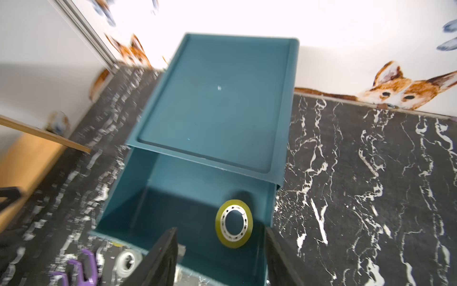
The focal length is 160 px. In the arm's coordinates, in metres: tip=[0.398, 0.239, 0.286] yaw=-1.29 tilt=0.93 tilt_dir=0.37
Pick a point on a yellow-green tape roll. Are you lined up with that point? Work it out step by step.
Yellow-green tape roll: at (230, 240)
Where the gripper would land, going straight down: (233, 233)
Gap right in the image ≈ -0.004 m
Gap up in the image ≈ -0.007 m
Image right, in the arm's axes = (cos(yaw), sin(yaw)) = (cos(-1.29), sin(-1.29)) = (0.277, -0.961)
Image up, in the arm's axes = (-sin(yaw), cos(yaw)) = (0.961, 0.277)
Move = gap right × image right + gap up × image up = -0.004 × (0.277, -0.961) + (-0.007) × (0.961, 0.277) = (-0.008, 0.002) m
Goal = tip + move = (0.398, 0.239) + (-0.008, 0.002) = (0.390, 0.241) m
Length of the move = √((-0.008)² + 0.002²) = 0.008 m
Lined up (within 0.02 m)? 0.008 < 0.02, so yes
